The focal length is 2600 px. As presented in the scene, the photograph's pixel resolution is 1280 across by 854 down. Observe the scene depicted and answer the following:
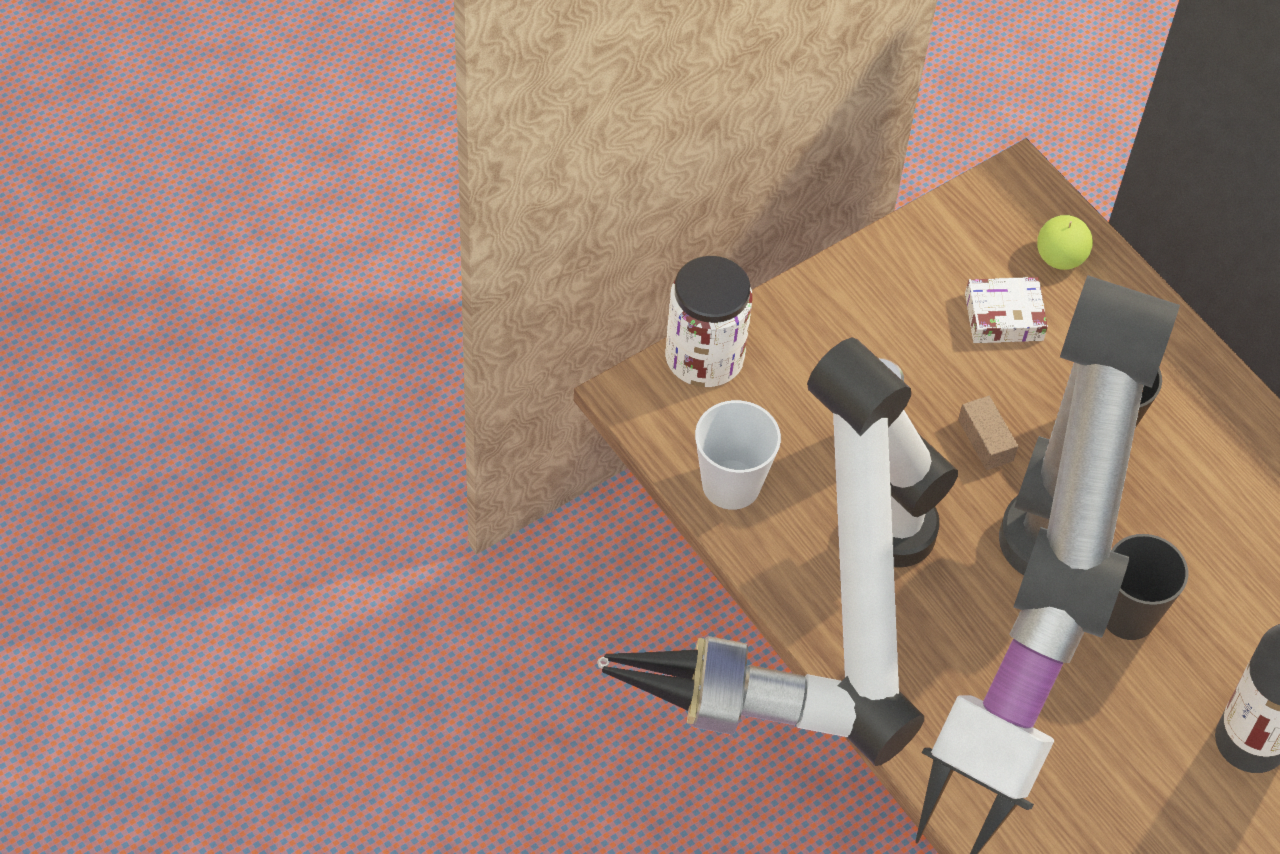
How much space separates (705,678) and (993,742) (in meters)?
0.277

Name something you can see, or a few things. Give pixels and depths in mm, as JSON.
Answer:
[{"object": "box", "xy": [988, 432], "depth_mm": 2863}, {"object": "cup", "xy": [1146, 585], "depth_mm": 2776}]

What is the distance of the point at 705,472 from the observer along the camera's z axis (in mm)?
2785

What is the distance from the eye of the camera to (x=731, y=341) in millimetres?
2849

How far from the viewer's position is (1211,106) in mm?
3183

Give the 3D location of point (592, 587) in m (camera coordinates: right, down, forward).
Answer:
(-0.064, 0.217, 3.519)

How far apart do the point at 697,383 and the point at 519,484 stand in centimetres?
61.1

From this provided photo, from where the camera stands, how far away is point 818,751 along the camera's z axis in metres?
3.400

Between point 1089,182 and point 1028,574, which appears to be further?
point 1089,182

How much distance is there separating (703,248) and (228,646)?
32.55 inches

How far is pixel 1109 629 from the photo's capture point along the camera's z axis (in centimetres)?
276.8

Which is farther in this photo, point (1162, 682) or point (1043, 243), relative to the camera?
point (1043, 243)

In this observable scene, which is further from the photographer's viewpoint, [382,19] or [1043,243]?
[382,19]

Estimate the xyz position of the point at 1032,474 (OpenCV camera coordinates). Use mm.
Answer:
(407, 49, 2694)

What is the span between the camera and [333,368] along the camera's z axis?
3.694m

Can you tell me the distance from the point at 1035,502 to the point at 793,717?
1.332 feet

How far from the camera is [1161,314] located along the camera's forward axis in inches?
91.89

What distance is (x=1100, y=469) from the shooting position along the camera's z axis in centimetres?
238.4
